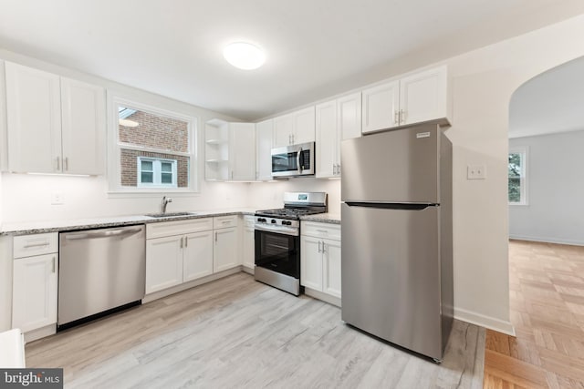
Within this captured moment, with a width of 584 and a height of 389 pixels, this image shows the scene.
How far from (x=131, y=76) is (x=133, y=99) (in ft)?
1.22

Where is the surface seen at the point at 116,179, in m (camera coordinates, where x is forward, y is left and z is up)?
(2.99, 2.13, 0.19)

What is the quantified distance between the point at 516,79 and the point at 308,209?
8.09 feet

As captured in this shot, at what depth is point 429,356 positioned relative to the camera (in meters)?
1.81

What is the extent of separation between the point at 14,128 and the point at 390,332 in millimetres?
3625

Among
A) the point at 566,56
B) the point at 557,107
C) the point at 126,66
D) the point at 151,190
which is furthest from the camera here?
the point at 557,107

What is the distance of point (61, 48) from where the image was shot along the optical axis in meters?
2.24

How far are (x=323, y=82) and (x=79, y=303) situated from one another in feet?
11.0

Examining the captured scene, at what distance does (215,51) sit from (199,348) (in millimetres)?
2567

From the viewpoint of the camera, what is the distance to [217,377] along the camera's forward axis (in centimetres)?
167

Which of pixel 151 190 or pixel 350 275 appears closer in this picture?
pixel 350 275

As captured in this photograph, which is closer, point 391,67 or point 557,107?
point 391,67

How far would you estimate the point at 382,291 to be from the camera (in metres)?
2.00

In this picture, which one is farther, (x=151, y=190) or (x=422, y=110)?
(x=151, y=190)

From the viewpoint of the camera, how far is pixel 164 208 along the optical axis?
3256 mm

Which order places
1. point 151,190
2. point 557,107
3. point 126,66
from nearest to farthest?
point 126,66 < point 151,190 < point 557,107

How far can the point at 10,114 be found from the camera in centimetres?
213

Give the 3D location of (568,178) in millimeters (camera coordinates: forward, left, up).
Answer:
(5418, -6058, 360)

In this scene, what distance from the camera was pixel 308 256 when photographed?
9.32 ft

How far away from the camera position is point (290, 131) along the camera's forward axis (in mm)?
3369

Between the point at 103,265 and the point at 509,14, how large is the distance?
4.00 meters

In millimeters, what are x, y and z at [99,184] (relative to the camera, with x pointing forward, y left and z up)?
(2852, 2219, 116)

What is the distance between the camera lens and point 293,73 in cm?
272
